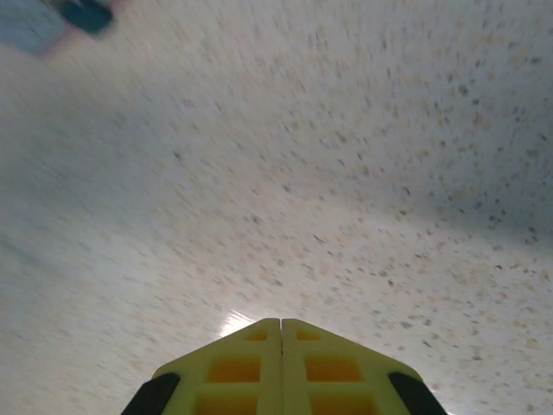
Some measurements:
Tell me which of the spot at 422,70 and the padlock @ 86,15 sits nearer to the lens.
spot at 422,70
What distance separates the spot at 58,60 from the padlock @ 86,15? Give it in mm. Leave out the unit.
66
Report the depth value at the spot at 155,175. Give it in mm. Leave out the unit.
232
